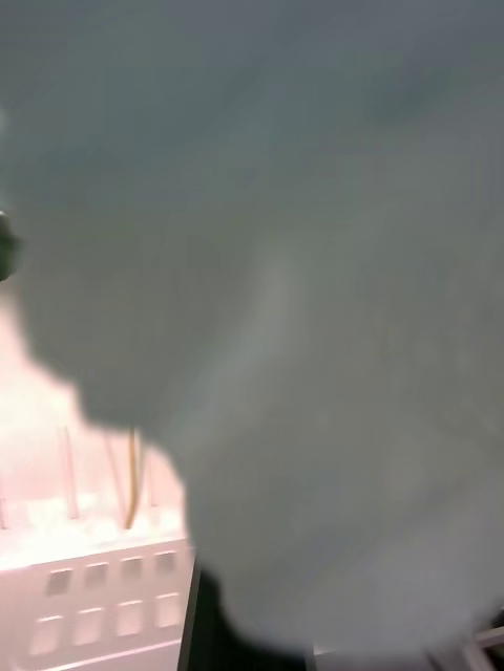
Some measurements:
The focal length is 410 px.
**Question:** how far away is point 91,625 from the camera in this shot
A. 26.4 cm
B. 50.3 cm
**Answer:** A

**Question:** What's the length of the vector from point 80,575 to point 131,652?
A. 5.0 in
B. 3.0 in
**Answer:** B

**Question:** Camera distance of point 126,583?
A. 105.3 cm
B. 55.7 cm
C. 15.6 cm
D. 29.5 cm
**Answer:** D

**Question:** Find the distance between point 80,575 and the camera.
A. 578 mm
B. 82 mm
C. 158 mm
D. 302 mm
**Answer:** D

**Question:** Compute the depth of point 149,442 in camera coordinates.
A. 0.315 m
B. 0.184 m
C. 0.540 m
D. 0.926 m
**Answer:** A

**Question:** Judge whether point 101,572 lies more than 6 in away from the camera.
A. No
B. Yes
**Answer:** B

